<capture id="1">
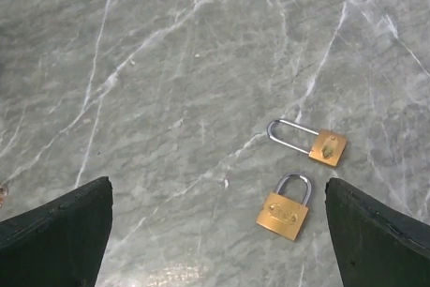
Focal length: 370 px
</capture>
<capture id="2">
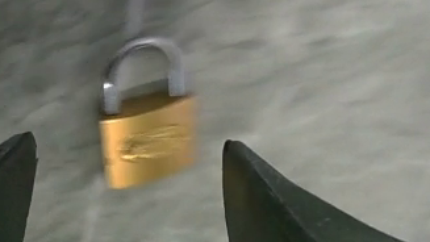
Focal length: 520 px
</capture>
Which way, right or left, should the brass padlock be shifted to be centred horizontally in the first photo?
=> left
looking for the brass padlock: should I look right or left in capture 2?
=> left
